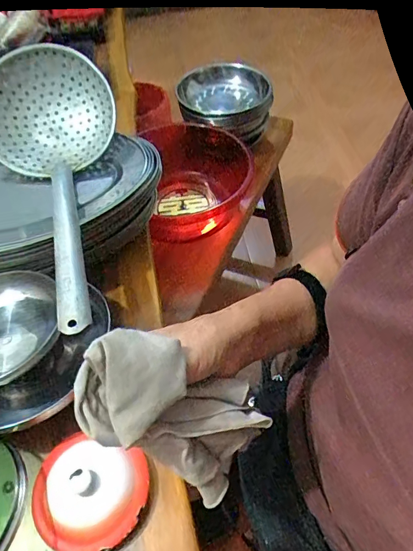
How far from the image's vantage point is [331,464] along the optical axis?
37.8 cm

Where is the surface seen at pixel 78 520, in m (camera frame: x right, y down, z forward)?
(-0.108, 0.207, 0.362)

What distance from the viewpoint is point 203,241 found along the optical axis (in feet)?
3.012

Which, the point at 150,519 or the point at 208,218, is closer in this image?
the point at 150,519

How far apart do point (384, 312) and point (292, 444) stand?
24.8 cm

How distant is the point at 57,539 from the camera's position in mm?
360

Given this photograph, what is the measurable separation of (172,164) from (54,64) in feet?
1.468

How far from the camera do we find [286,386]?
0.523 metres

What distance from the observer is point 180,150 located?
997 millimetres

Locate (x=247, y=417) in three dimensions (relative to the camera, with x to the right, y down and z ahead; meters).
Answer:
(0.032, 0.108, 0.326)

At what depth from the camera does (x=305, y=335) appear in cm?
41.3

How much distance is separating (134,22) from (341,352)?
124.9 cm

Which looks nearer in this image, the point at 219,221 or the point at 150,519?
the point at 150,519

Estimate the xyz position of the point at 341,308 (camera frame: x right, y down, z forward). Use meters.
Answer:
(0.101, 0.025, 0.322)

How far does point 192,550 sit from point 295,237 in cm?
161.3

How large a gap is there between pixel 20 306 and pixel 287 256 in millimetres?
1136

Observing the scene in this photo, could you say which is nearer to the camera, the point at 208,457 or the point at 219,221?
the point at 208,457

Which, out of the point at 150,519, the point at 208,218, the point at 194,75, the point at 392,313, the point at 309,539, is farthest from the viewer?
the point at 194,75

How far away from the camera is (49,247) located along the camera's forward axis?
46.7cm

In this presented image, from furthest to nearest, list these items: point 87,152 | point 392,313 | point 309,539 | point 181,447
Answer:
point 87,152 → point 309,539 → point 181,447 → point 392,313

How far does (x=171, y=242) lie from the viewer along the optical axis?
855mm

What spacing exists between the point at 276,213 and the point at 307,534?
3.517 ft

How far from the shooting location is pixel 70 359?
1.481 ft
